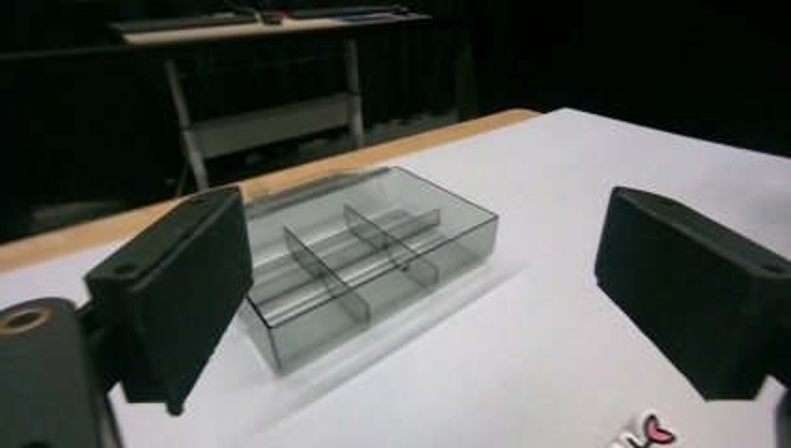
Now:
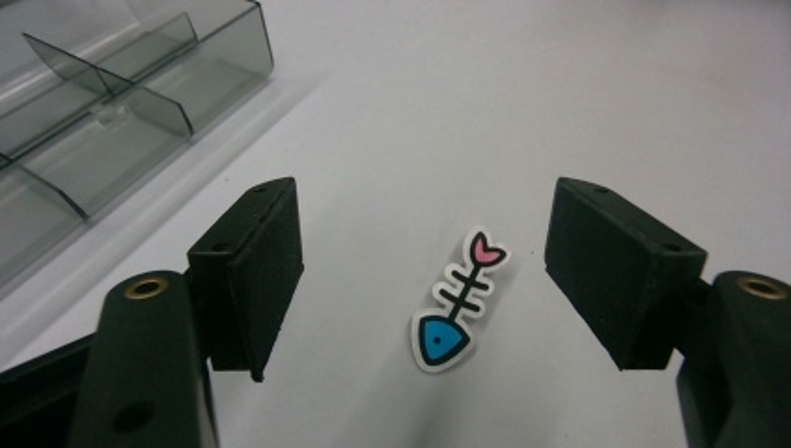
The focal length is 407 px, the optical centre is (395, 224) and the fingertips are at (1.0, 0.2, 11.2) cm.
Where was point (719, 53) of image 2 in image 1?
out of view
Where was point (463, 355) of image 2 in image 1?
out of view
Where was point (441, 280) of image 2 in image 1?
[616, 442]
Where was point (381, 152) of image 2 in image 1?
[567, 331]
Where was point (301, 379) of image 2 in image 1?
out of view
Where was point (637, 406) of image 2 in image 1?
out of view
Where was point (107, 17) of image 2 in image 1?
[386, 201]
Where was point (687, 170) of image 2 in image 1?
out of view
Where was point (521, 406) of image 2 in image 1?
out of view
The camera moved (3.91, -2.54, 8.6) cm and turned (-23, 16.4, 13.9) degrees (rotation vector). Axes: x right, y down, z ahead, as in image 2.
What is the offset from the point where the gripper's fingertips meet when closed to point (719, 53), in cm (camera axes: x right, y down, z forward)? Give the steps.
Same point in image 1: out of view, so can't triangulate
Estimated depth ~ 24.3 cm
Right of the camera ~ 19.6 cm
Down from the camera ~ -10.4 cm
Offset = (right, down, depth) - fingertips = (19.6, -10.4, 24.3) - (1.0, 0.2, 11.2) = (18.6, -10.6, 13.1) cm
Would closing now pinch that exact spot? no
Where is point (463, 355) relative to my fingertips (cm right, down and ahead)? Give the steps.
Same point in image 1: out of view, so can't triangulate
Estimated depth ~ 13.8 cm
Right of the camera = (x - centre x) * depth / focal length = (463 - 395) * 13.8 / 407 = 2.3 cm
Down from the camera = (y - centre y) * depth / focal length = (355 - 224) * 13.8 / 407 = 4.4 cm
Offset = (right, down, depth) - fingertips = (2.3, 4.4, 13.8) - (1.0, 0.2, 11.2) = (1.3, 4.2, 2.6) cm
Would closing now pinch that exact spot? no
